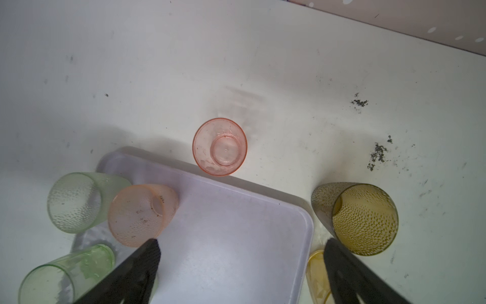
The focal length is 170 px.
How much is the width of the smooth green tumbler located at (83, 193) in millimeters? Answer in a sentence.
Width-wise, the smooth green tumbler located at (83, 193) comes in at 76mm.
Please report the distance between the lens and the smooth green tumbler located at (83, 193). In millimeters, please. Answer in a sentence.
The camera sees the smooth green tumbler located at (83, 193) at a depth of 227mm.
